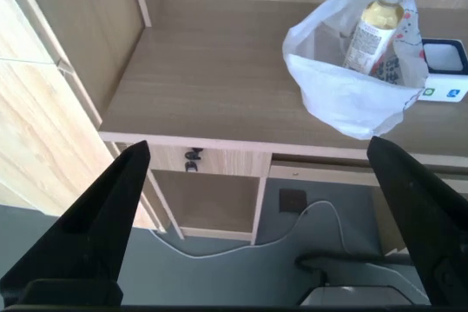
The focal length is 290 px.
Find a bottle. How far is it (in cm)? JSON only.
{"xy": [382, 15], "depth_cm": 47.4}
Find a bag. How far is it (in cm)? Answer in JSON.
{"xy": [357, 102], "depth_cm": 46.1}
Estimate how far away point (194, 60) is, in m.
0.62
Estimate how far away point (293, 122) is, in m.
0.53
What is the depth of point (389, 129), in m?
0.50
